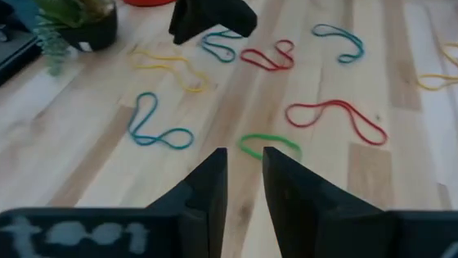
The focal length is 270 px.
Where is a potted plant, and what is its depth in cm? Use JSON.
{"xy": [77, 12], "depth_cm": 37.7}
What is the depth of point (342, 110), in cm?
34.7
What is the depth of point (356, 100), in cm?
35.8
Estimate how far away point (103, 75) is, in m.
0.403
